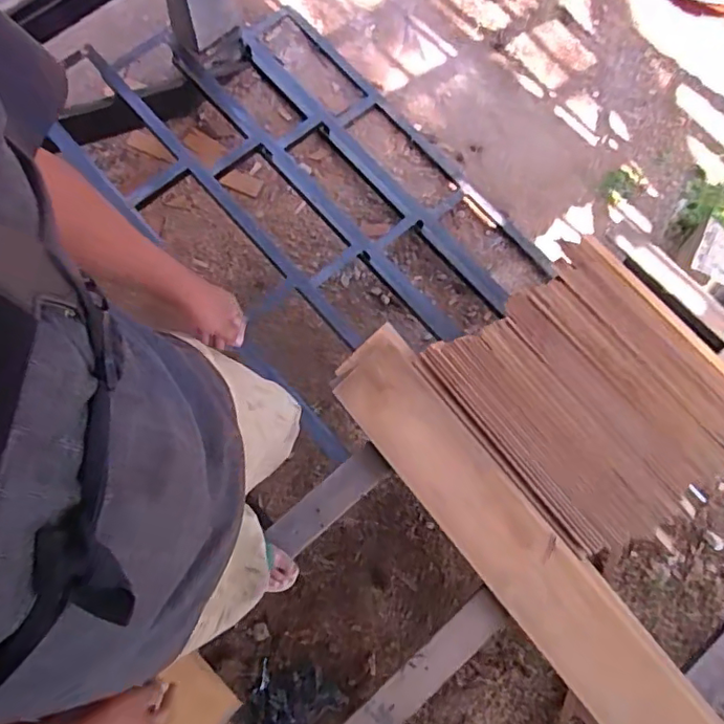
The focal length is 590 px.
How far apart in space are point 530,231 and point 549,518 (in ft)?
4.936

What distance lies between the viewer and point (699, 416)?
1.517 m

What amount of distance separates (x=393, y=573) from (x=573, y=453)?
3.216ft

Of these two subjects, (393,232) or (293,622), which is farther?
(393,232)

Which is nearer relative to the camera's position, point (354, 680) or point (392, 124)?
point (354, 680)

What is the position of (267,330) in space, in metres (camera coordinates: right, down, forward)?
(-0.376, -0.123, 2.333)

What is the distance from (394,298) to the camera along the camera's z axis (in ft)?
8.051

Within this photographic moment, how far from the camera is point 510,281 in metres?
2.542

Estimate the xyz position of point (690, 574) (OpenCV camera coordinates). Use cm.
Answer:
(123.7, 80.3, 222.8)

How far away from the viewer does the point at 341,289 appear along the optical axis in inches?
96.64

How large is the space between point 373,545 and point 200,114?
1975mm

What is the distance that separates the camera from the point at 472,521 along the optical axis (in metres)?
1.359

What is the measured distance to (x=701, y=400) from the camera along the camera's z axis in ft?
5.026

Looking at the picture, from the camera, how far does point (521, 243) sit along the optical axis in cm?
256.7

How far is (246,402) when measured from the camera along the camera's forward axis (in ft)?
2.406

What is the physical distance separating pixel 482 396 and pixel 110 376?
1223 millimetres

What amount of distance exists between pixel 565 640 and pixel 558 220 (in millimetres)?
1804

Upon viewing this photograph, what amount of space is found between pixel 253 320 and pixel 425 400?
108.5cm

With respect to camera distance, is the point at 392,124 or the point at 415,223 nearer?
the point at 415,223

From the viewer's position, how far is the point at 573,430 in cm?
145.0

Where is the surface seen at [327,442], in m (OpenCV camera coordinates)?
(-0.102, 0.237, 1.706)

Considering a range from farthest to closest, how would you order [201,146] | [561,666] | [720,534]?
[201,146], [720,534], [561,666]

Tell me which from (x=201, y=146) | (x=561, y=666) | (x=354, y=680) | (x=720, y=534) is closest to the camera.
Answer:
(x=561, y=666)
